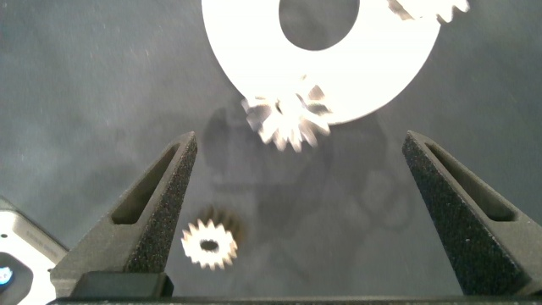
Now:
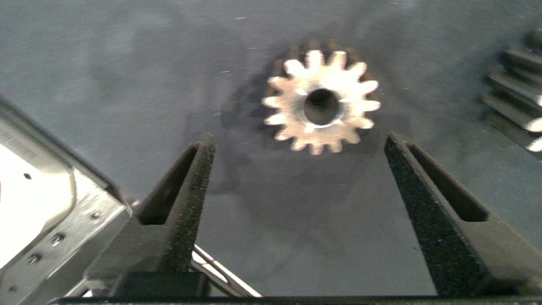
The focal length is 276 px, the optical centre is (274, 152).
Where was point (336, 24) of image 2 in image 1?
[221, 199]
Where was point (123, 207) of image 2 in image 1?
hidden
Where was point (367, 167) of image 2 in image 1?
[257, 268]
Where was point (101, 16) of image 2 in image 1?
[107, 196]
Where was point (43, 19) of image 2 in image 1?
[79, 198]
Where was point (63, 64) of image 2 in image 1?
[86, 216]
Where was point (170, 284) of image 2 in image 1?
on the gripper
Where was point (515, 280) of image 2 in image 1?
on the gripper
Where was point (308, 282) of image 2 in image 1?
out of view
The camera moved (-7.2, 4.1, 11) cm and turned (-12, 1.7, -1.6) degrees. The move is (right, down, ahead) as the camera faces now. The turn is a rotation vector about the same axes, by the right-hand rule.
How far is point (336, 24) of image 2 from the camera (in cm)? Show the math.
Match in image 1: (221, 199)
Lens distortion: small
Corrected for the turn = (221, 199) rotated by (12, -1.7, 1.6) degrees = (213, 139)
Disparity in x = 213 - 336 = -123 px
Pixels from centre = 213 - 274 = -61 px
Depth = (focal length · move right - pixels from centre · move ahead) / disparity = (276 · (-7.2) - (-61) · 11) / (-123) = (-1987.2 - (-671)) / (-123) = -1316.2 / (-123) = 10.7 cm
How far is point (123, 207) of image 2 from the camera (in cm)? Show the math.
Match in image 1: hidden, so can't triangulate
Depth by eye ≈ 24.5 cm
